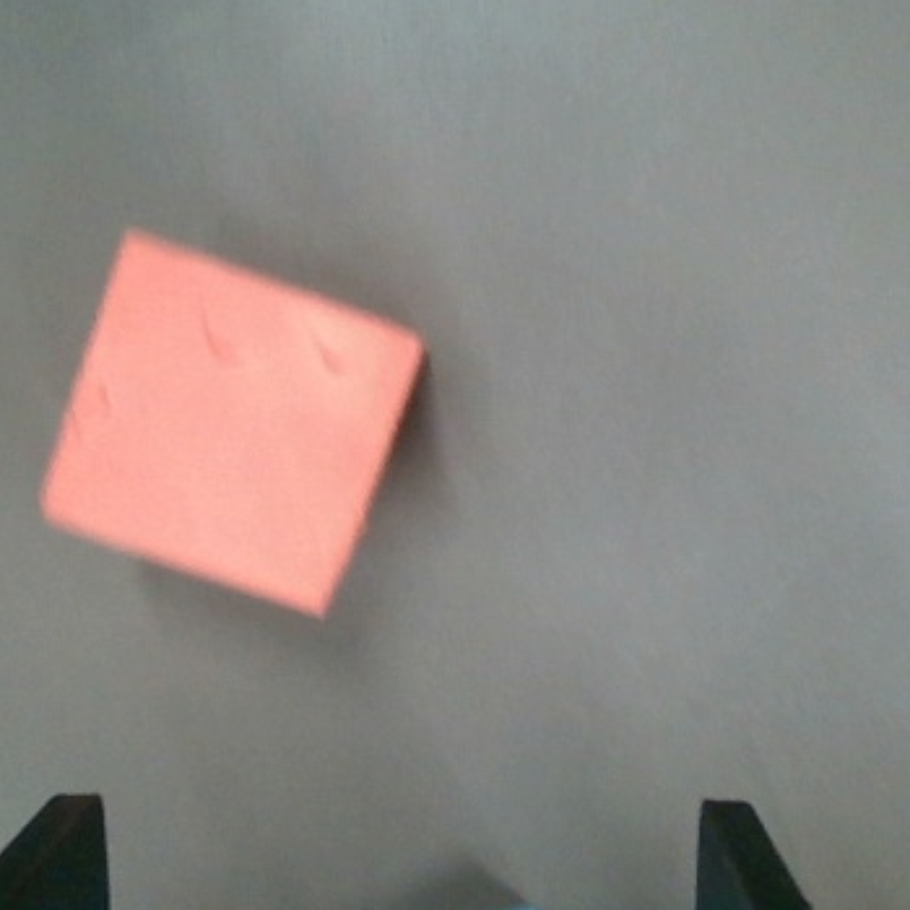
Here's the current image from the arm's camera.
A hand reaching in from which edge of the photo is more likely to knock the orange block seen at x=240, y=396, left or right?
left

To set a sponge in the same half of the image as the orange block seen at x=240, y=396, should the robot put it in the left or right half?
left

